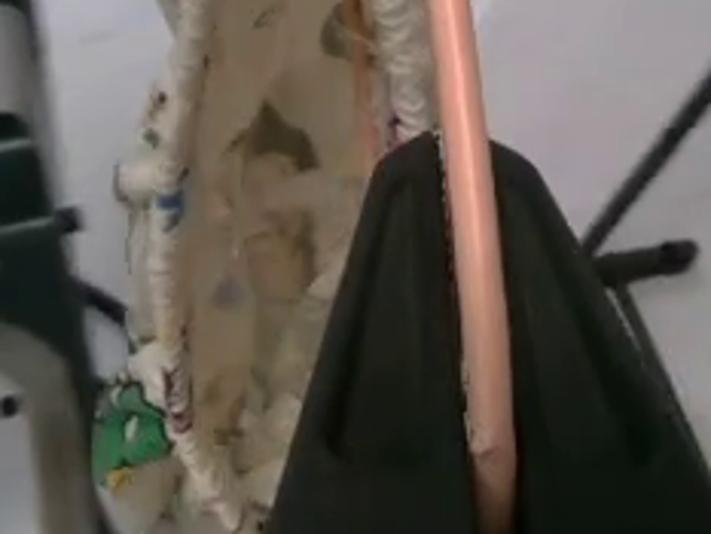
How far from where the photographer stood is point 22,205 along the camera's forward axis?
1.166ft

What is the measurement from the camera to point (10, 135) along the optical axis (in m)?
0.344

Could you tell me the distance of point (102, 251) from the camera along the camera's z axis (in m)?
1.164

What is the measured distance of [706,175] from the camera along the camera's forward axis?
1.409 meters

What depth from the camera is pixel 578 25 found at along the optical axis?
4.901 ft

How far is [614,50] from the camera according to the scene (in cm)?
148.3
